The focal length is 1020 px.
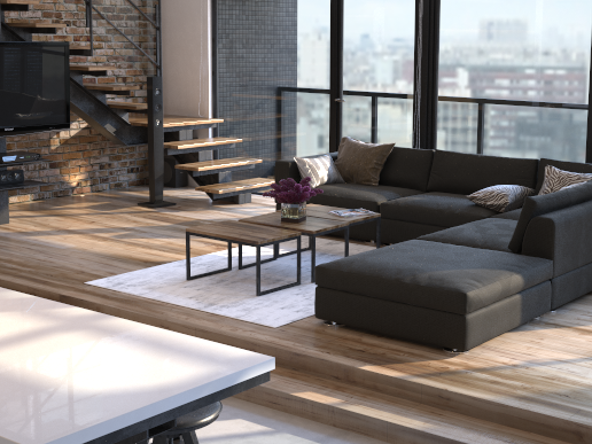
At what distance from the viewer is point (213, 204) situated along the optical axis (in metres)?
9.77

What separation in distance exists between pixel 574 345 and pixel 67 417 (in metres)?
3.48

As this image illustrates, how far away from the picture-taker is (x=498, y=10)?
8.38 meters

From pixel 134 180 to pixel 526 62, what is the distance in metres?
4.51

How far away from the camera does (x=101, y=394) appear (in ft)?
8.80

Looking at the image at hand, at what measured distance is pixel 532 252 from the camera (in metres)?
5.95

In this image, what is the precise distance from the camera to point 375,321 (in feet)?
18.1

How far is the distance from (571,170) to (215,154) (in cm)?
431

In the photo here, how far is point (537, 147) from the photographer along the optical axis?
832cm

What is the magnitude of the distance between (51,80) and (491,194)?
387cm

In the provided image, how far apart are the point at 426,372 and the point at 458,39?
443 centimetres

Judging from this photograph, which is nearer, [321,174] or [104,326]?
[104,326]

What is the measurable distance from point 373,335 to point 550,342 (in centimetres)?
96

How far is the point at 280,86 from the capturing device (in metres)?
10.0

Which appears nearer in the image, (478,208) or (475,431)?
(475,431)

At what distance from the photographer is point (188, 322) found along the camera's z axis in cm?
584

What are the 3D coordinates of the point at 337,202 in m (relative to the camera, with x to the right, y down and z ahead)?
(0.34, -0.16, 8.09)

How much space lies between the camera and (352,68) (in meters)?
9.44

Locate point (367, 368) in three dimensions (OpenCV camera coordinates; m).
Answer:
(0.36, 0.72, 5.03)

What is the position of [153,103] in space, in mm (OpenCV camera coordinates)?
(-1304, -1088, 9490)

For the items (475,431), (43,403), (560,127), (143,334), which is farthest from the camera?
(560,127)

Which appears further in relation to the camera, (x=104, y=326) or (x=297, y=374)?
(x=297, y=374)

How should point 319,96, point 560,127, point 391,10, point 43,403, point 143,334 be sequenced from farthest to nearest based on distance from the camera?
1. point 319,96
2. point 391,10
3. point 560,127
4. point 143,334
5. point 43,403
